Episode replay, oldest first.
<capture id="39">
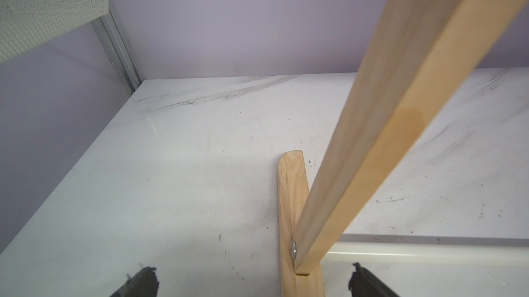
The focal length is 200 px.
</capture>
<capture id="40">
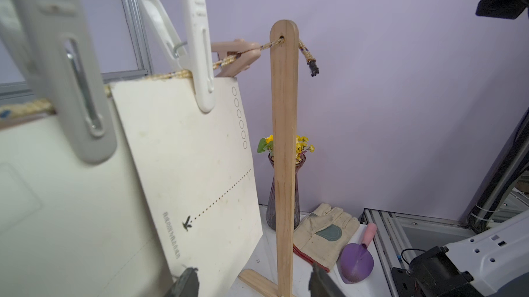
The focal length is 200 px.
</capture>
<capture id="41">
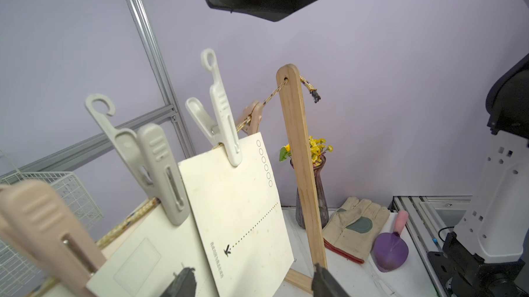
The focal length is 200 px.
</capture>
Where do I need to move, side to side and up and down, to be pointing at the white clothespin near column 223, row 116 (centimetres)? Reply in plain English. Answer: The lateral and vertical move bringing the gripper in line with the white clothespin near column 223, row 116 is 2.5 centimetres to the left and 5.4 centimetres up.
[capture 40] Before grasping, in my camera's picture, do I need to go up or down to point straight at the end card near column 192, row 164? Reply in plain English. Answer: Judging by the wrist camera, the tool tip reaches alignment with the end card near column 192, row 164 by moving up.
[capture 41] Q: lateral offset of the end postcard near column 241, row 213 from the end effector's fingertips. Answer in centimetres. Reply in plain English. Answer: The left/right gap between the gripper fingers and the end postcard near column 241, row 213 measures 1.3 centimetres to the left.
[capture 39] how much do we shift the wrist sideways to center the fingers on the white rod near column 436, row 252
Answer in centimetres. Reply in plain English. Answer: Compared with the fingertips, the white rod near column 436, row 252 sits off to the side by 13.8 centimetres to the right.
